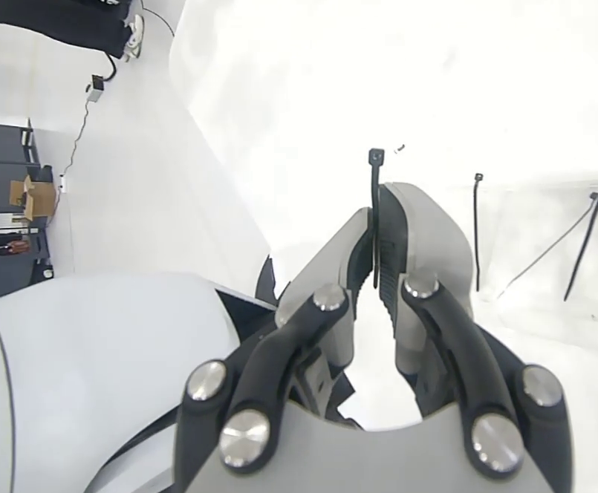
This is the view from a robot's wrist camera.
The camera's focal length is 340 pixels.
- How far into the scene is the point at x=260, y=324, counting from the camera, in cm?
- 76.9 centimeters.
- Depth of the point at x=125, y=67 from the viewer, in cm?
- 274.9 centimeters.
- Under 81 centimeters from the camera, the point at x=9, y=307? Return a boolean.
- True
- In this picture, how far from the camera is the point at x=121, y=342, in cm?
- 39.5 centimeters.
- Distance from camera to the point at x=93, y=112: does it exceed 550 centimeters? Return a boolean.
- False
